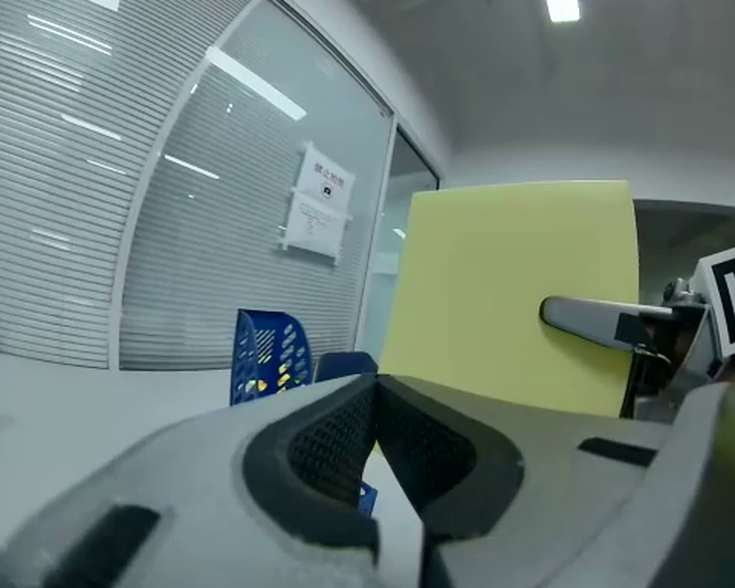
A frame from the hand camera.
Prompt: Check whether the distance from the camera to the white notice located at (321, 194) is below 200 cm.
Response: yes

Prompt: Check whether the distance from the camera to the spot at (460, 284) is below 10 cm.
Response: no

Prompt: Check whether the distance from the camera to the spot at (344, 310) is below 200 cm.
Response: yes

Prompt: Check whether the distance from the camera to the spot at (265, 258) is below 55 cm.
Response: no

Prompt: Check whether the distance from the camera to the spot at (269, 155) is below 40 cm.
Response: no

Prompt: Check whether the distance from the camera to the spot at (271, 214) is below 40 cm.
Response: no

